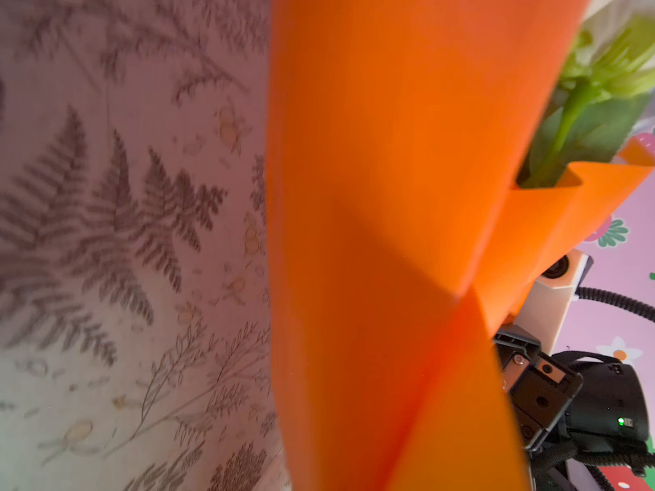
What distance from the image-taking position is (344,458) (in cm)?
7.0

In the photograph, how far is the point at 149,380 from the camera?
13.3cm

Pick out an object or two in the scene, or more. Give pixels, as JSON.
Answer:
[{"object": "orange paper", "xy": [380, 254]}]

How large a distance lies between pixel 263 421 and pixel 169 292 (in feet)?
0.44

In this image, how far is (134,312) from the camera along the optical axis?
12.4cm

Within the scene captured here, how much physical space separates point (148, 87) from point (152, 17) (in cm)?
2.4

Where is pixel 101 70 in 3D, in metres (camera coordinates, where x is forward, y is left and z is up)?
(0.103, 0.080, 0.058)

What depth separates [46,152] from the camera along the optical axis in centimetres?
9.5

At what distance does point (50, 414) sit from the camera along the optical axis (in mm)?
104

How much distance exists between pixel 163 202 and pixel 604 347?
2.522 feet

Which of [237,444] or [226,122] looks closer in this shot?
[226,122]

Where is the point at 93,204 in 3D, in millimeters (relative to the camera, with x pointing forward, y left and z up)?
(107, 88, 14)

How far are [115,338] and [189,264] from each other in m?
0.04

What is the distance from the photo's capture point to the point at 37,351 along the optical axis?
0.10m

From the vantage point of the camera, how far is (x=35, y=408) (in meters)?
0.10

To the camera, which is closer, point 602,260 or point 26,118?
point 26,118

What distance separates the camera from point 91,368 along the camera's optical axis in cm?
11.3
